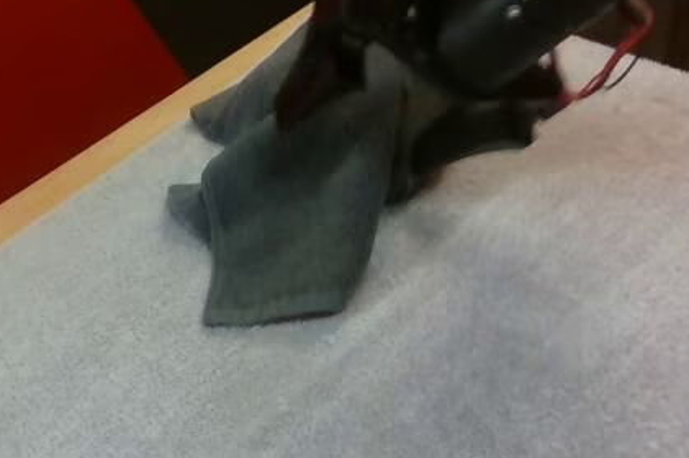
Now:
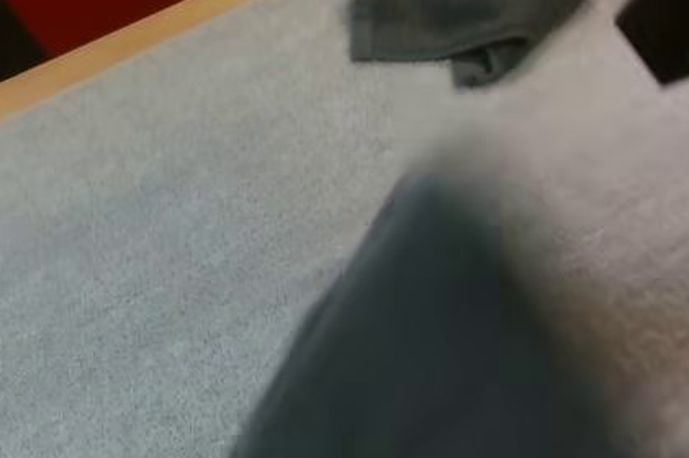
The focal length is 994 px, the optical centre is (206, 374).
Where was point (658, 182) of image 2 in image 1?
[596, 281]
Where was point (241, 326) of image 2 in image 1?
out of view
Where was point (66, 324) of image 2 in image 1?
out of view
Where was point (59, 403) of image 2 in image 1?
out of view
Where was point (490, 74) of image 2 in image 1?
[402, 191]
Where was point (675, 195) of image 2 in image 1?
[615, 293]
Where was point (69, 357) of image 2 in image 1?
out of view
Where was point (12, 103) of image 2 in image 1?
out of view
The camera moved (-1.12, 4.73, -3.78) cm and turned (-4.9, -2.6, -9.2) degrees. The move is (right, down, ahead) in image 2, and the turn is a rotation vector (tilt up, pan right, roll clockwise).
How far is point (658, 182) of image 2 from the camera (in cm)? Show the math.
Match in image 1: (596, 281)
Lens distortion: small
With the camera's turn undone = (596, 281) rotated by (4.9, 2.6, 9.2) degrees = (670, 261)
Disparity in y = 261 − 182 = 79 px
Pixels from centre = 261 − 374 = -113 px
Depth = (focal length × move down − pixels from centre × move ahead) / disparity = (994 × 4.73 − (-113) × (-3.78)) / 79 = (4701.62 − 427.14) / 79 = 4274.48 / 79 = 54.1 cm
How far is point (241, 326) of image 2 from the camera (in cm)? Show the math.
Match in image 1: out of view, so can't triangulate
Depth ≈ 52.2 cm
